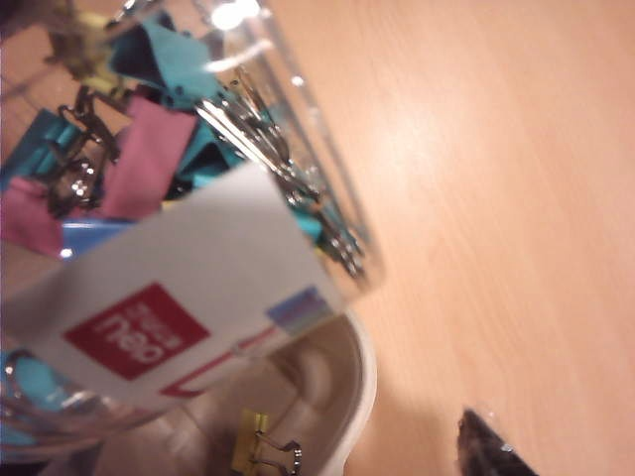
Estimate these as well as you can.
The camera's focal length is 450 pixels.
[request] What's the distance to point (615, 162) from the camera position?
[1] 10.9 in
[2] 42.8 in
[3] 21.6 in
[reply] [1] 10.9 in
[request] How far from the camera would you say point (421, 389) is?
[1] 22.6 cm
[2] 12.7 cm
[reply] [1] 22.6 cm
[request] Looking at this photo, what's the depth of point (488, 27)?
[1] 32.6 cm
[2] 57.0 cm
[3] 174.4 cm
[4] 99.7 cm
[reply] [1] 32.6 cm
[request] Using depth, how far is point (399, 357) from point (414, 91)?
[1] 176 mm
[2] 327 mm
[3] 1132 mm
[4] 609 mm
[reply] [1] 176 mm
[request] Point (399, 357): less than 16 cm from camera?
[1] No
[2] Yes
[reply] [1] No
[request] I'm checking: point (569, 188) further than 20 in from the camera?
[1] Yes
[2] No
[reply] [2] No
